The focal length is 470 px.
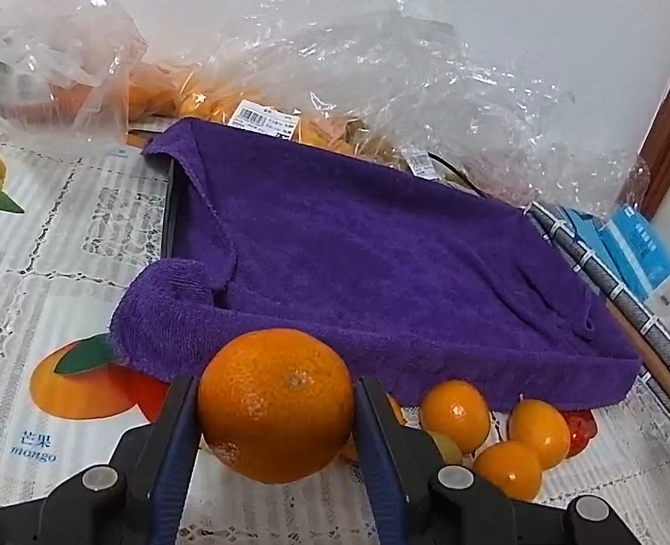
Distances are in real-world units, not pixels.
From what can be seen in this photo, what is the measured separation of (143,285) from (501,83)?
44.9 cm

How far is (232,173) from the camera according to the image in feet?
1.055

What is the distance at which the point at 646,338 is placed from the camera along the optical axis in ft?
1.105

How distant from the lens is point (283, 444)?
0.332 feet

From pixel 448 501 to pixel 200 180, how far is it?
0.750 ft

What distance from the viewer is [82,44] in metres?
0.230

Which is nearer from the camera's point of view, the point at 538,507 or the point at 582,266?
the point at 538,507

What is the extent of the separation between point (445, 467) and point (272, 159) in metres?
0.292

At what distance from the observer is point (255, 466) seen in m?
0.104

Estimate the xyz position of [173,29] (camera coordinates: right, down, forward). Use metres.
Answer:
(-0.156, -0.245, 0.408)

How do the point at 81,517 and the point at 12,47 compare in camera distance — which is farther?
the point at 12,47

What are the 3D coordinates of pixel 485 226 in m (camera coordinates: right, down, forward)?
(0.140, -0.041, 0.419)

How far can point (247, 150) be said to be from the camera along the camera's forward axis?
329 mm

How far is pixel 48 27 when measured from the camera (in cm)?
21.6

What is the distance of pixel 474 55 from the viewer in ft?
1.677

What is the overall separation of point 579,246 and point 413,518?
387 mm

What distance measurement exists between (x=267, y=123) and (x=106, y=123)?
15.6 centimetres

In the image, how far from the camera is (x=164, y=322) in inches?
6.48

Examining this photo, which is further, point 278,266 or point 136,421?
point 278,266

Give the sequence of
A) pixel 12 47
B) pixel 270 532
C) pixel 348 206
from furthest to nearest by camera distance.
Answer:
pixel 348 206
pixel 12 47
pixel 270 532

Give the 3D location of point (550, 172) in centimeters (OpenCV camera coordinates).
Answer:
(28.0, -12.6, 55.3)

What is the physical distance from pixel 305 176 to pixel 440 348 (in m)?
0.194

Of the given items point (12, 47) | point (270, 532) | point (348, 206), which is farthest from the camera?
point (348, 206)
